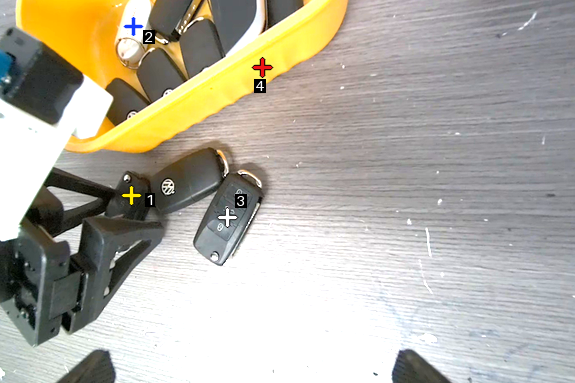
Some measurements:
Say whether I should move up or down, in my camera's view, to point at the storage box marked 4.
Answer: Up.
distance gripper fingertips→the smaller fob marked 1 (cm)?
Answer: Approximately 18.8 cm.
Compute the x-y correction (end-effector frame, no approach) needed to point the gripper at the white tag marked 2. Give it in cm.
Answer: Left 11.3 cm, up 9.9 cm.
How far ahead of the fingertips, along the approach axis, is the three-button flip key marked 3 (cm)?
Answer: Approximately 12.2 cm.
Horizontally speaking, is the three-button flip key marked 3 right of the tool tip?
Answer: No.
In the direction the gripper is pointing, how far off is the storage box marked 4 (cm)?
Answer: Approximately 14.1 cm.
